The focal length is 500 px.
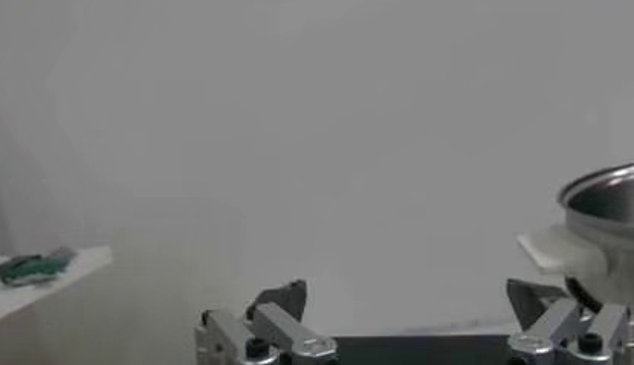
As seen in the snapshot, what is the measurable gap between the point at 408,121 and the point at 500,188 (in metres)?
0.153

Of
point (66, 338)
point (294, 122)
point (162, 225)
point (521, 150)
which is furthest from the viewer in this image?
point (66, 338)

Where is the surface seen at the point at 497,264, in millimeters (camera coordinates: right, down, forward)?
(250, 114, 671)

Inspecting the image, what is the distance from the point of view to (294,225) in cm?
72.4

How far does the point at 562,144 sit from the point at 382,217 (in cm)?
26.1

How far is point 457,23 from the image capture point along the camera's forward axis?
0.629 meters

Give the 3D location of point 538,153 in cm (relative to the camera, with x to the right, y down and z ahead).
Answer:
(29.4, -3.8, 63.3)

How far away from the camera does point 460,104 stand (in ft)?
2.117

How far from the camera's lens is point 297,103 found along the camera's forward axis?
694mm

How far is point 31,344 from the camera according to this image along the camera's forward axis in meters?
0.845

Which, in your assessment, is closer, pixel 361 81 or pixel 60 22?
pixel 361 81

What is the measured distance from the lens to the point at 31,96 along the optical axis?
0.780 m

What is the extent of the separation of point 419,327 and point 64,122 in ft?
1.940

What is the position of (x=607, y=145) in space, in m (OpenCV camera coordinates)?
(0.380, -0.048, 0.612)

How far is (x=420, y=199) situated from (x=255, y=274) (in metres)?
0.264

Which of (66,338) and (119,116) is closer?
(119,116)

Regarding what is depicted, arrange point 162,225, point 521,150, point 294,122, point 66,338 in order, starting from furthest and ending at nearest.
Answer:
1. point 66,338
2. point 162,225
3. point 294,122
4. point 521,150

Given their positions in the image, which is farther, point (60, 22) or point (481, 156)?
point (60, 22)

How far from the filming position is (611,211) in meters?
0.444

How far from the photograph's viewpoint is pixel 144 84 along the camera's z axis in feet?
2.424

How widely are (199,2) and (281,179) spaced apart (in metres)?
0.266

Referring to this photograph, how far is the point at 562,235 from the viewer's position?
1.199 ft

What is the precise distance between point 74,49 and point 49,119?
0.359 ft
